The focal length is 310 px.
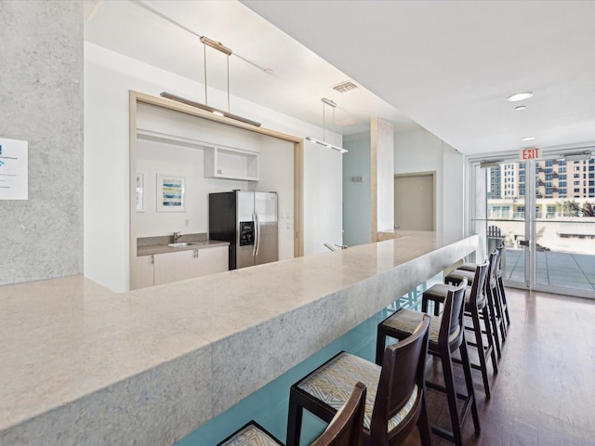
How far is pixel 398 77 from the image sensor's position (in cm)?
238

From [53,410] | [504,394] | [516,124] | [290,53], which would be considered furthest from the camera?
[516,124]

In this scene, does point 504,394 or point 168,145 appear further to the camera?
point 168,145

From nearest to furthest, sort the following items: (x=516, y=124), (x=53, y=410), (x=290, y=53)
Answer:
(x=53, y=410), (x=290, y=53), (x=516, y=124)

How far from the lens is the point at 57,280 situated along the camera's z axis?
4.06 ft

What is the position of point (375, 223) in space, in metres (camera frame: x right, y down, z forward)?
(1.19, 0.01, 4.77)

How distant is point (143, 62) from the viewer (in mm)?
3252

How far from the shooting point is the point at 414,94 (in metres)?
2.71

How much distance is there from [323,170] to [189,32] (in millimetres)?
3390

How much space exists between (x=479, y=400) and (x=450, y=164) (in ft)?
14.6

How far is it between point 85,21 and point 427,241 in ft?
12.1

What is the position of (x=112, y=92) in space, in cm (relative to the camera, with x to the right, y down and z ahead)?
(-181, -127, 302)

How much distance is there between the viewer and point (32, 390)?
502 mm

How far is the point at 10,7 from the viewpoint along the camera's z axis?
1.17 meters

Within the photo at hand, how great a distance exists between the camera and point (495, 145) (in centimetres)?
484

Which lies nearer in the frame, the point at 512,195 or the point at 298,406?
the point at 298,406

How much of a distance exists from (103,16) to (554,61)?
11.2ft

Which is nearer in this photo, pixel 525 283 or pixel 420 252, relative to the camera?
pixel 420 252

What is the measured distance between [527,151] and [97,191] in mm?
6078

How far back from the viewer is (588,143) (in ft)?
15.3

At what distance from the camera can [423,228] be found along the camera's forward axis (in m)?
6.28

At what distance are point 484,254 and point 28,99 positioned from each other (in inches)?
254

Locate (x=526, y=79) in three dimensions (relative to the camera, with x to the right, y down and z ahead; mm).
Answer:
(1743, -1093, 2355)
